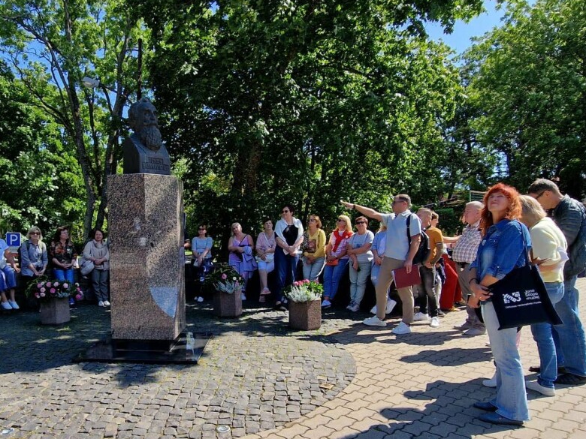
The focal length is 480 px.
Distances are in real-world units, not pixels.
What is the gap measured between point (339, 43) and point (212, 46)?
10.1 ft

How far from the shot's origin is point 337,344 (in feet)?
22.2

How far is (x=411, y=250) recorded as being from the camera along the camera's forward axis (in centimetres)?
746

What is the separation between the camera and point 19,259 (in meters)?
9.05

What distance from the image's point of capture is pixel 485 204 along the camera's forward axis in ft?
14.2

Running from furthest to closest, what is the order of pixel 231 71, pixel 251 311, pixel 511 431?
pixel 231 71
pixel 251 311
pixel 511 431

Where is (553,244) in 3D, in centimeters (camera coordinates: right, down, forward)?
(223, 26, 478)

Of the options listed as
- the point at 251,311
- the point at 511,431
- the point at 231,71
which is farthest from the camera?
the point at 231,71

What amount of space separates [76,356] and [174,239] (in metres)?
1.94

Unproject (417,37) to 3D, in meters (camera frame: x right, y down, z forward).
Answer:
(2.58, -3.97, 11.84)

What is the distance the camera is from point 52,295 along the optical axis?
732 centimetres

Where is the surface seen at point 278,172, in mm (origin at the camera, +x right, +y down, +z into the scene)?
(-489, -1173, 12881)

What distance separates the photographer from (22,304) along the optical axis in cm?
882

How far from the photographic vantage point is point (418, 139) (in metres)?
17.6

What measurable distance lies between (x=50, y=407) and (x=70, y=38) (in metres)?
16.5

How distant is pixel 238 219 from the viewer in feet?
39.2

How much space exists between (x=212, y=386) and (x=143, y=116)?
11.8 ft

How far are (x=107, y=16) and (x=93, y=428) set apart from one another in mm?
18026

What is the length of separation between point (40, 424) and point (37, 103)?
812 inches

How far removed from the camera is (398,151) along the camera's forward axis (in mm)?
12009

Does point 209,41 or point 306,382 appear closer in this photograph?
point 306,382

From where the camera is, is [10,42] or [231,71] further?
[10,42]
